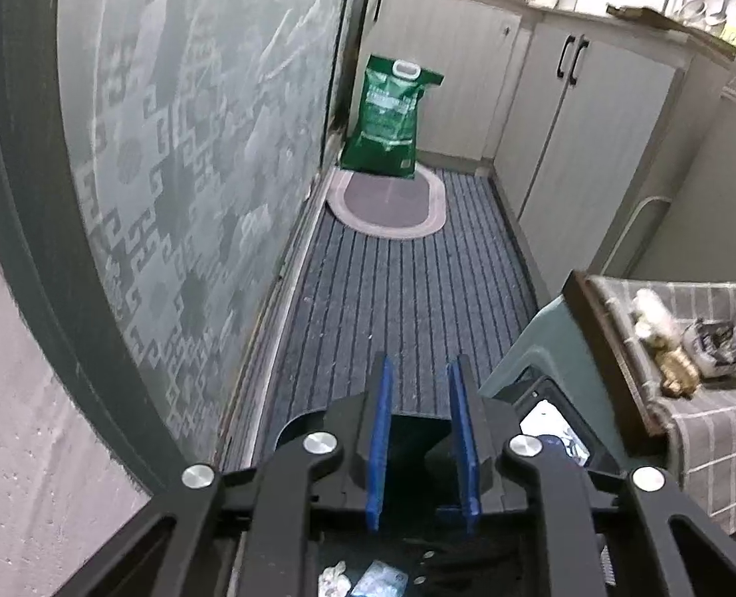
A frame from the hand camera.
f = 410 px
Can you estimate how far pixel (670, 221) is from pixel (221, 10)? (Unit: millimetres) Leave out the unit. 734
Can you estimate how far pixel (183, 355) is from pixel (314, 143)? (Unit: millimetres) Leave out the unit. 703
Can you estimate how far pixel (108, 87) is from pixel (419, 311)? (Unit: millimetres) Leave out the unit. 821
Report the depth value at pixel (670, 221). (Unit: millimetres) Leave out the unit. 566
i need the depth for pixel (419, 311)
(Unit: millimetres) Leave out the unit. 931
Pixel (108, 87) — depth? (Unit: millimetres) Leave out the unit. 166
